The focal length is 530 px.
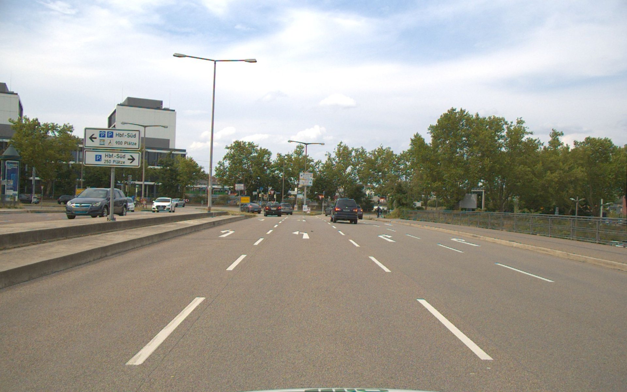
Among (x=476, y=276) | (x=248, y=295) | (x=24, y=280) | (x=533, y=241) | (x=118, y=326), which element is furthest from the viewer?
(x=533, y=241)

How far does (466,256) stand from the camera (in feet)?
50.1

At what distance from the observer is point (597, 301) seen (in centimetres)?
883

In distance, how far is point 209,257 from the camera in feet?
42.0

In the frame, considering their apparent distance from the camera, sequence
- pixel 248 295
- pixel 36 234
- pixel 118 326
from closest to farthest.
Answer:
pixel 118 326
pixel 248 295
pixel 36 234

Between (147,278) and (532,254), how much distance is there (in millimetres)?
12343

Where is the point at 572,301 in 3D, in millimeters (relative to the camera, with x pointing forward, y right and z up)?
(8622, 4148, -1694)

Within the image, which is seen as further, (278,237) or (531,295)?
(278,237)

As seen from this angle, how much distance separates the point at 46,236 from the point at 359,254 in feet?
25.6

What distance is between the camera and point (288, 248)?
50.5 ft

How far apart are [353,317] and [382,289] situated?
2138 mm

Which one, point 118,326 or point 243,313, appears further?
point 243,313

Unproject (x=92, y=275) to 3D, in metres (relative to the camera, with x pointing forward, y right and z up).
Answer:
(9.70, -4.16, -1.45)

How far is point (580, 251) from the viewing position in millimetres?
17017

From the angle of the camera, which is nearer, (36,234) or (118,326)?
(118,326)

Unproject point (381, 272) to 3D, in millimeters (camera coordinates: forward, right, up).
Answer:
(10844, 1295, -1560)

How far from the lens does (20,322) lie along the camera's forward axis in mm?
6231

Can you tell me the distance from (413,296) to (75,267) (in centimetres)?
689

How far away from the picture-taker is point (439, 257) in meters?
14.6

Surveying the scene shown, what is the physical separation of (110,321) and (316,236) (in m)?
14.4

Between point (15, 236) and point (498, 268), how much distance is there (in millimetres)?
10775

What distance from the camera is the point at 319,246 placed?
16.5 meters

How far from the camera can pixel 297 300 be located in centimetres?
773
